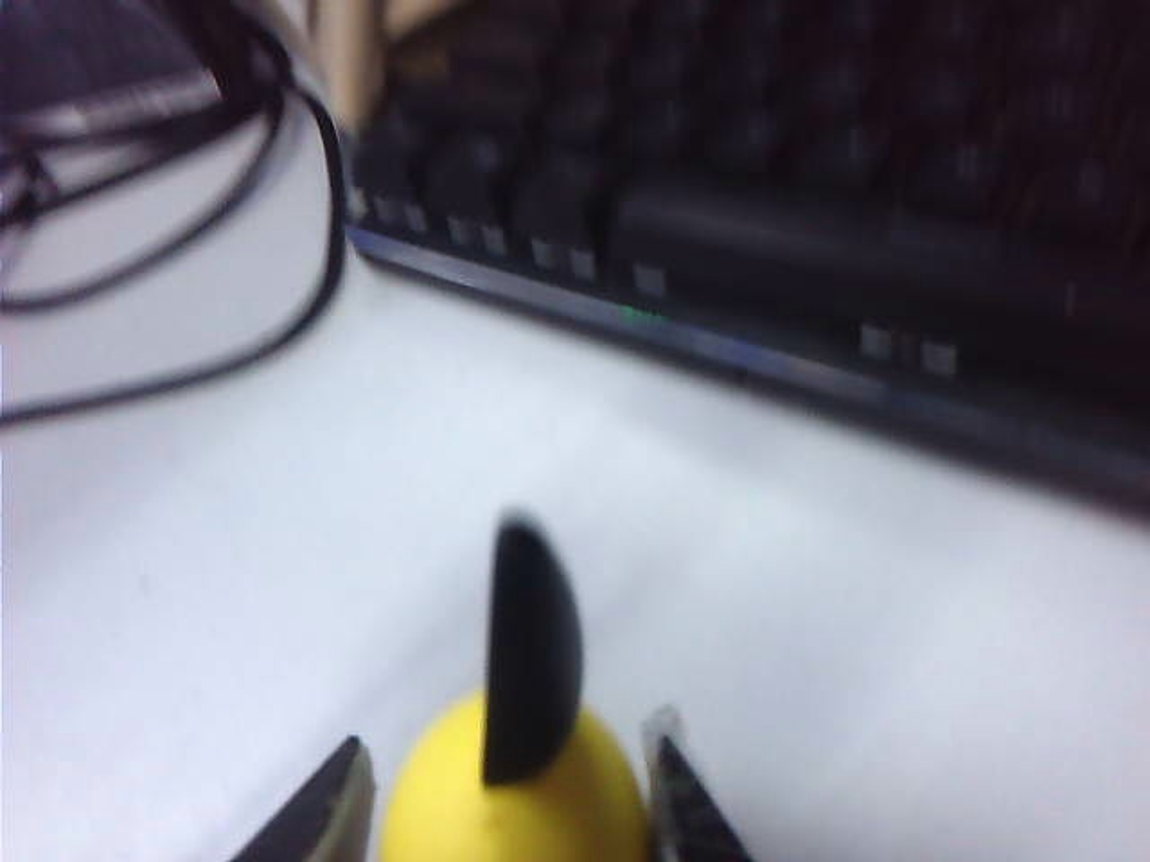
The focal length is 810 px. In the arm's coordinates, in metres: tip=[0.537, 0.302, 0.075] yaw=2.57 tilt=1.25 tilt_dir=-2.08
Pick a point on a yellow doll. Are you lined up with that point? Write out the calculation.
Yellow doll: at (523, 791)
Where the gripper would land if lowered straight down: (509, 746)
Offset right in the picture ≈ 0.005 m
Offset up in the picture ≈ -0.008 m
Picture right, in the arm's axes = (cos(yaw), sin(yaw)) = (cos(2.57), sin(2.57)) = (-0.841, 0.541)
Picture up, in the arm's axes = (-sin(yaw), cos(yaw)) = (-0.541, -0.841)
Move = offset right × picture right + offset up × picture up = 0.005 × (-0.841, 0.541) + (-0.008) × (-0.541, -0.841) = (0.000, 0.009) m
Goal = tip + move = (0.537, 0.302) + (0.000, 0.009) = (0.537, 0.311) m
Length of the move = √(0.000² + 0.009²) = 0.009 m
Lined up (within 0.02 m)? 0.009 < 0.02, so yes
